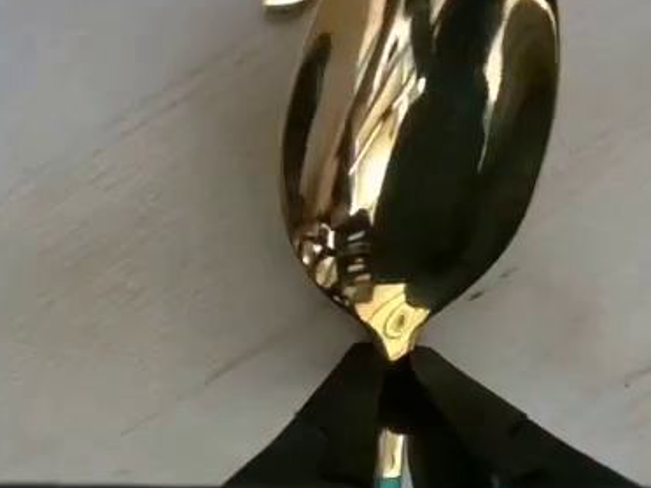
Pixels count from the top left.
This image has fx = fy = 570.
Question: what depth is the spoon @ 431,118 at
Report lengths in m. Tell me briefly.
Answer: In camera coordinates, the spoon @ 431,118 has a depth of 0.086 m.

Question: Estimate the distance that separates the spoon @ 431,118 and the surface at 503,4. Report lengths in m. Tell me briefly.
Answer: The segment joining the spoon @ 431,118 and the surface at 503,4 has a length of 0.019 m.

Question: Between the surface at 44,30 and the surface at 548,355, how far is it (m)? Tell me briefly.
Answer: The real-world distance between the surface at 548,355 and the surface at 44,30 is approximately 0.104 m.

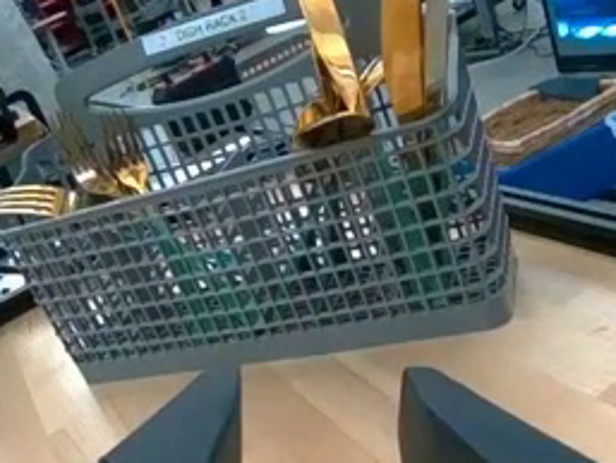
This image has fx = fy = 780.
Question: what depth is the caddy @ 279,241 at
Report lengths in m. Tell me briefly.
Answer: In camera coordinates, the caddy @ 279,241 has a depth of 0.448 m.

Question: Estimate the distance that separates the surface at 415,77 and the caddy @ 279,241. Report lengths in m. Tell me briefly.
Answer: The segment joining the surface at 415,77 and the caddy @ 279,241 has a length of 0.125 m.

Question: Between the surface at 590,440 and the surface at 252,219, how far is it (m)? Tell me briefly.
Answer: The real-world distance between the surface at 252,219 and the surface at 590,440 is approximately 0.209 m.

